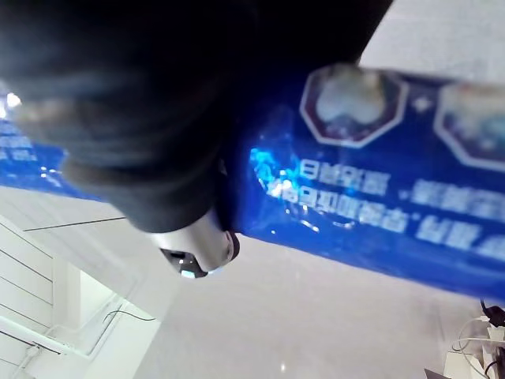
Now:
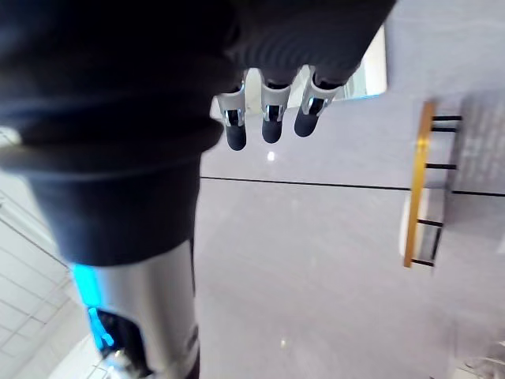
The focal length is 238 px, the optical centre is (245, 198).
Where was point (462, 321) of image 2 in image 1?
[440, 305]
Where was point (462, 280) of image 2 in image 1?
hidden
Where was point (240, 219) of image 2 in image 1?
hidden
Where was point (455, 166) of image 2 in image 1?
hidden
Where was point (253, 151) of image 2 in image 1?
hidden
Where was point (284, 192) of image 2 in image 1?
hidden
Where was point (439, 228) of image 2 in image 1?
hidden
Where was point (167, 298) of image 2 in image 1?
on the gripper
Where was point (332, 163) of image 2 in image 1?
hidden
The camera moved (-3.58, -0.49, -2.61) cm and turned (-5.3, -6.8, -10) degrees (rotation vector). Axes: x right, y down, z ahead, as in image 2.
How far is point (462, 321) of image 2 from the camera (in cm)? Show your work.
In image 1: (440, 305)
Lens distortion: small
With the camera's turn undone = (440, 305) rotated by (5.3, 6.8, 10) degrees = (460, 325)
Shift in y = 325 - 321 = 4 px, too small to triangulate
Estimated depth ≈ 65.8 cm
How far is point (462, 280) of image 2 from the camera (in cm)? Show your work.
In image 1: hidden, so can't triangulate
Estimated depth ≈ 56.0 cm
